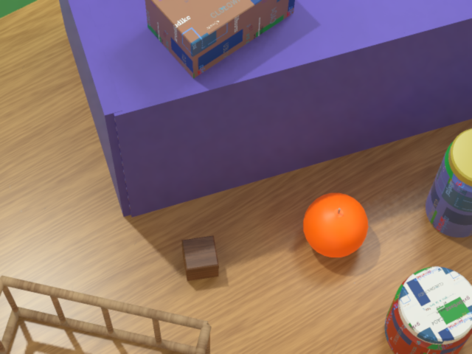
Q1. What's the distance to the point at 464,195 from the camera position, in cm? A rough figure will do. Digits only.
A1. 115

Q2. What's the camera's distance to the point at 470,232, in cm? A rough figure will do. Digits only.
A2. 123

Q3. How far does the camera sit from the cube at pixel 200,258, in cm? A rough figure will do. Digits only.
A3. 119

